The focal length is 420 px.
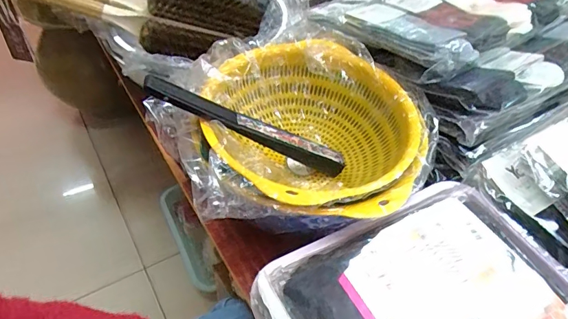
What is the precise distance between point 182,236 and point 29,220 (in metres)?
0.56

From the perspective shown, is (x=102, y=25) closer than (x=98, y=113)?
Yes

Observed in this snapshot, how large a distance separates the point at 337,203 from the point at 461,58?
0.852 ft

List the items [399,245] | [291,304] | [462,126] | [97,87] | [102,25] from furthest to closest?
[97,87] > [102,25] > [462,126] > [399,245] > [291,304]

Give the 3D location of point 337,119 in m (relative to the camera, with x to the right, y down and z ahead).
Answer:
(0.077, -0.057, 0.602)

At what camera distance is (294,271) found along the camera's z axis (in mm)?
410

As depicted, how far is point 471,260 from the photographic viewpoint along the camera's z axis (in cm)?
42.9

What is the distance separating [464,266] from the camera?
1.392 feet

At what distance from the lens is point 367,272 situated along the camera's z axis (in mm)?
415

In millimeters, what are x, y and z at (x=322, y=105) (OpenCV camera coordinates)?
(55, -78, 610)

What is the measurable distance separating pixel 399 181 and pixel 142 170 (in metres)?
0.98

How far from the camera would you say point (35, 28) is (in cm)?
109.9

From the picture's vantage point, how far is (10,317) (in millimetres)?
289

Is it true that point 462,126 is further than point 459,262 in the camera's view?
Yes

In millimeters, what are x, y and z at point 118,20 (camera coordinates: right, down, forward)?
(-251, -211, 640)

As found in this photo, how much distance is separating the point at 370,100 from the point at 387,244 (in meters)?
0.21

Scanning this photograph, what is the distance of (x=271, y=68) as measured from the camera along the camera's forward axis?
573 mm

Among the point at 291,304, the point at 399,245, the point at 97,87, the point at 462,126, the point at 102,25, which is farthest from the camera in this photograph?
the point at 97,87

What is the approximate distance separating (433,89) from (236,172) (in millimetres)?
277

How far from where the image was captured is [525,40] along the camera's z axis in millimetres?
615

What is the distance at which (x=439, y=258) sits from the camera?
43.2cm

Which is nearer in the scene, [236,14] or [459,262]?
[459,262]

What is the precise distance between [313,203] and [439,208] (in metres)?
0.16
